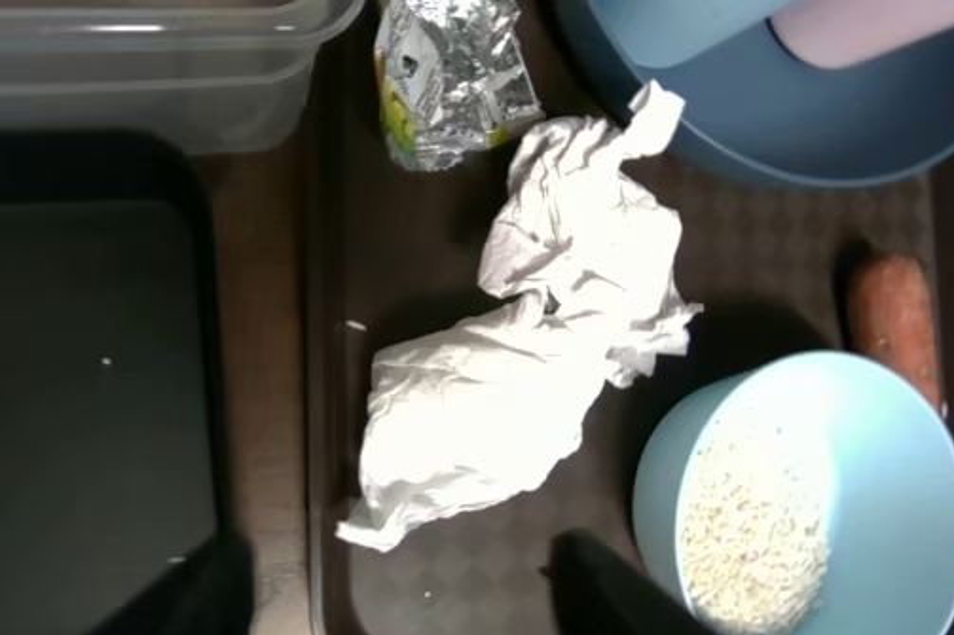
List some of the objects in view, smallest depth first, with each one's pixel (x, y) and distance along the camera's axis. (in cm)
crumpled white paper towel: [475, 414]; 20.5 cm
crumpled foil wrapper: [452, 76]; 22.7 cm
brown sausage: [890, 311]; 24.5 cm

